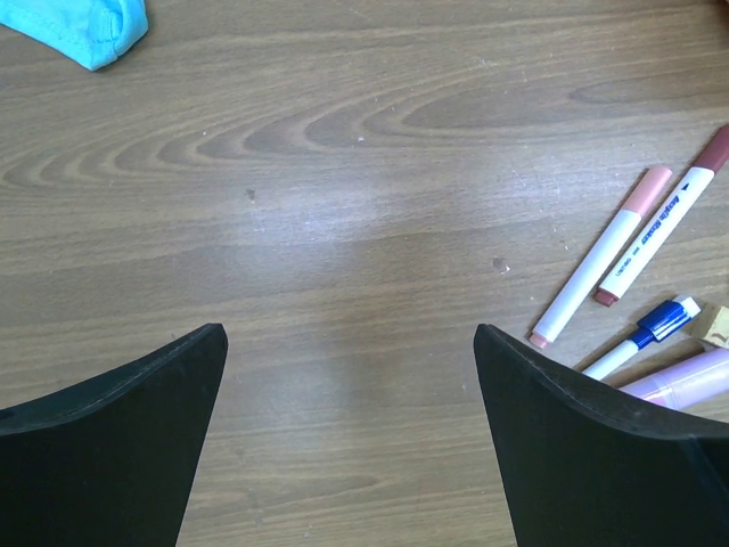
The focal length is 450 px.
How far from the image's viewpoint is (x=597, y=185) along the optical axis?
258 millimetres

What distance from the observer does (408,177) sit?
259 mm

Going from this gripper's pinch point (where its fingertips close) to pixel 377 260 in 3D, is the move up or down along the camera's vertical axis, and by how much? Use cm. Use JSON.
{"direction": "up", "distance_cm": 3.0}

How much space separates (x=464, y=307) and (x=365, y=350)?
0.065m

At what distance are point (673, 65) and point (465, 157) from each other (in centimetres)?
12.9

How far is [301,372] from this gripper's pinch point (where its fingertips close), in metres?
0.131

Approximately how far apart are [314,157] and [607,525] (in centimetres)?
22.8

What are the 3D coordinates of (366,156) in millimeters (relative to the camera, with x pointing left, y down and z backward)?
(1, -71, -258)

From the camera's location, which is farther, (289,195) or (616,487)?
(289,195)

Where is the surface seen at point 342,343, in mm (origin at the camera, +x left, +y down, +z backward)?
(15, 39, -268)

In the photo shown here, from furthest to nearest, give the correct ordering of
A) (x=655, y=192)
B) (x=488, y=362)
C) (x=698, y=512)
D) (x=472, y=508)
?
(x=472, y=508)
(x=655, y=192)
(x=488, y=362)
(x=698, y=512)

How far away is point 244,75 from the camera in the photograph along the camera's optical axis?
254 millimetres

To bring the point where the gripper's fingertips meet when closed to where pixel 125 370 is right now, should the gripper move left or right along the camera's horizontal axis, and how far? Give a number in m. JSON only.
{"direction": "left", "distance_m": 0.049}

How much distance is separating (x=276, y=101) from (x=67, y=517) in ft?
0.757

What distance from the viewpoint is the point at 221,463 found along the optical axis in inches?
10.87

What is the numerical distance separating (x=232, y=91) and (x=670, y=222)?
260mm

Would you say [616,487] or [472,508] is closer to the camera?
[616,487]

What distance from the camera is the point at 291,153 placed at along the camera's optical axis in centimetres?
25.8

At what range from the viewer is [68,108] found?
10.13 inches

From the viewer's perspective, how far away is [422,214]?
0.261 metres

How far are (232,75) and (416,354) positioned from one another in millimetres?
195

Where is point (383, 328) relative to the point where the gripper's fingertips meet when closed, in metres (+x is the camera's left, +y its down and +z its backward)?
(-0.016, 0.011, -0.118)

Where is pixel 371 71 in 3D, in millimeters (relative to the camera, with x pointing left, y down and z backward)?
(-3, -118, -253)

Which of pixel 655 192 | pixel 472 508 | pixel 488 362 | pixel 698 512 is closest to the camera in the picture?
pixel 698 512

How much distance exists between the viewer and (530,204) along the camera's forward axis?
0.259 m

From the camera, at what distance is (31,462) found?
0.213ft
